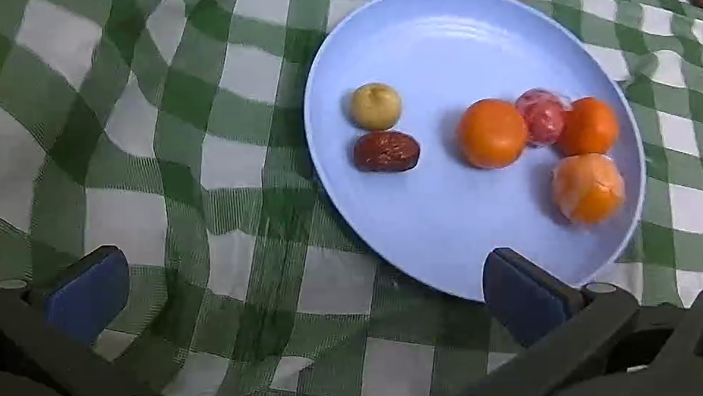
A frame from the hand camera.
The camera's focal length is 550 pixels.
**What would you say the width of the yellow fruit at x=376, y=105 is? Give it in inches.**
1.1 in

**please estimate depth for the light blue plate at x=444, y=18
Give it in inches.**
13.1 in

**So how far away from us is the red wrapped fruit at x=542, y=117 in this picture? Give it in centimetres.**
28.1 cm

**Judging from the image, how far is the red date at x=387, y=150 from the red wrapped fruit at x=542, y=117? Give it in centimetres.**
9.1 cm

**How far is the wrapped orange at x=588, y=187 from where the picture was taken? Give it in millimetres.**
253 mm

